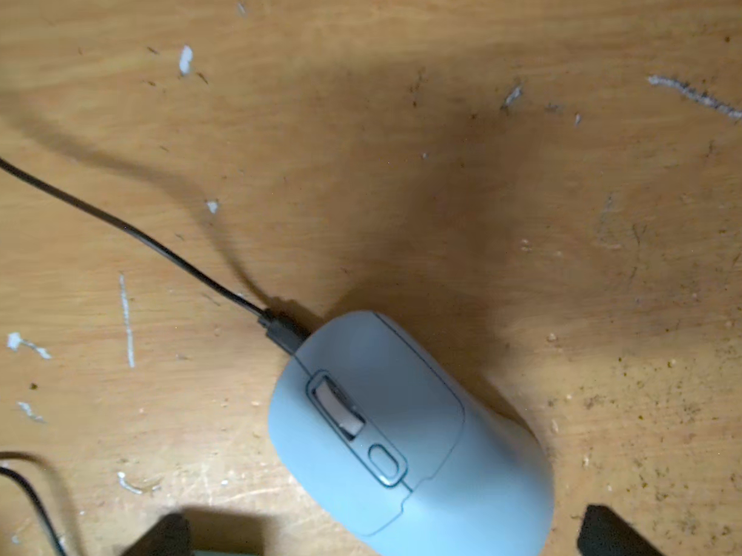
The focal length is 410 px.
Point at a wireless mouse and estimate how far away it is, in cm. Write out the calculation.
Position in the image: (427, 473)
Opposite edges: (352, 532), (466, 392)
Apparent size = sqrt((466 - 352)^2 + (532 - 392)^2) = 181 px
Real size ≈ 5.3 cm
Depth = focal length * real size / apparent size = 410 * 5.3 / 181 = 12.0 cm
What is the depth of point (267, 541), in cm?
15.8
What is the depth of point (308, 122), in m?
0.138
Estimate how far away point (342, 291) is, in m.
0.146
